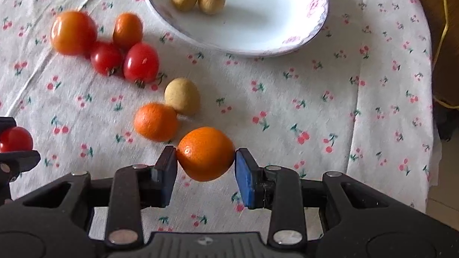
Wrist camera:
If someone said the red tomato seen at <16, 137> is to the right of the pale tan round fruit seen at <183, 97> in this photo, would they be right?
Answer:
No
With x increasing rightward in the image, would sorting the list [the red tomato seen at <16, 137>, the pale tan round fruit seen at <183, 97>] by ascending x leave it unchanged?
Answer:
Yes
